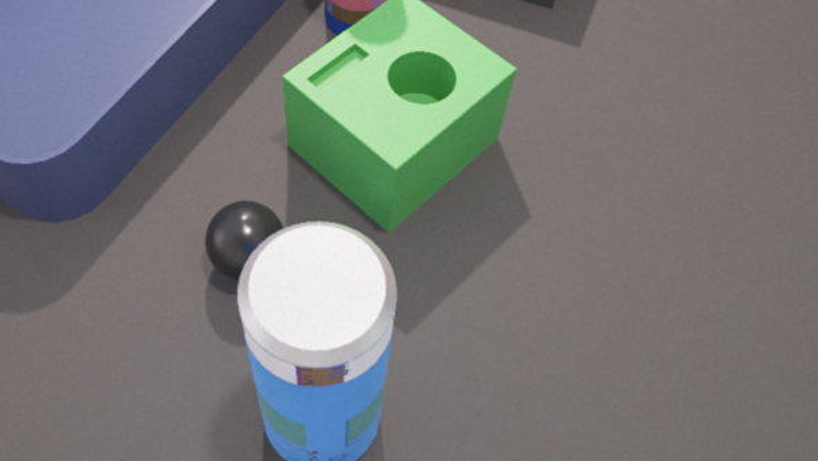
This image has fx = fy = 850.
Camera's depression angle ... 60 deg
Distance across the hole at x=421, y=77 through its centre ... 3.5 cm
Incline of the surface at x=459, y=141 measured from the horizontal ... 90 deg
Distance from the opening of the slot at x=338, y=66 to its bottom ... 0.6 cm
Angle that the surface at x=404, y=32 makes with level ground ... 0 deg
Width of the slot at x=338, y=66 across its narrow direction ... 1.1 cm
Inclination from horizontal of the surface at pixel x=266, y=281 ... 0 deg
